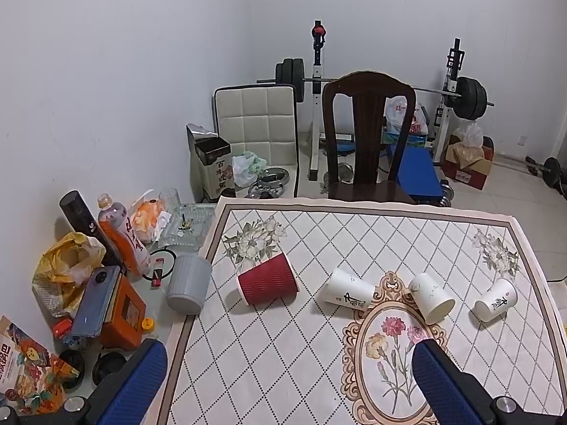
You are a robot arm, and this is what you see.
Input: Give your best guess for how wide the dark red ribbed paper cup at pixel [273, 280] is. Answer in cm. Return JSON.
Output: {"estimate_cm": 7}
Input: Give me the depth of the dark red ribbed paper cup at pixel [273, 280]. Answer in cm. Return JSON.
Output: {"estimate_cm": 57}
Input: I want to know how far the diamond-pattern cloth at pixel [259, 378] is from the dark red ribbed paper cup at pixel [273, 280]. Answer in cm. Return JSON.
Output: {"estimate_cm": 19}
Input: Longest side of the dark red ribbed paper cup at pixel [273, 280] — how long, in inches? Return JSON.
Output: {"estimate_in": 4}
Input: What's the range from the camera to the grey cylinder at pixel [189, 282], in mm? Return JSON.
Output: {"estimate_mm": 570}
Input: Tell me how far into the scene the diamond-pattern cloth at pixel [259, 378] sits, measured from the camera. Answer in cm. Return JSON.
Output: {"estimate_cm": 51}
